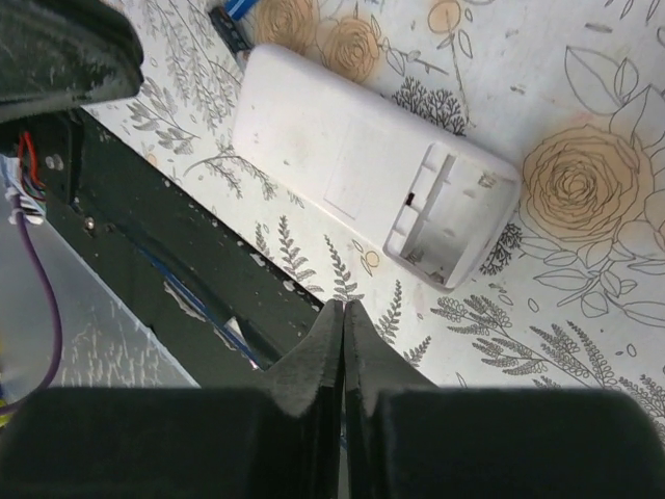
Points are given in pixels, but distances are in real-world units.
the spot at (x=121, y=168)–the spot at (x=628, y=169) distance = 30.5 cm
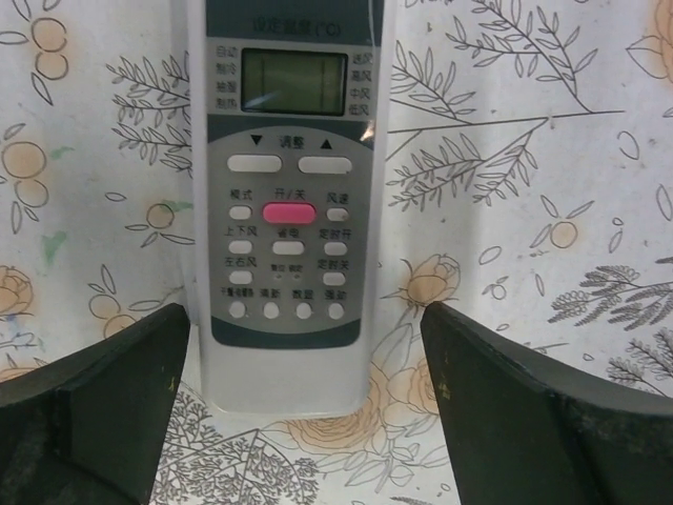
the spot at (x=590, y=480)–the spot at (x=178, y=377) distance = 10.9 cm
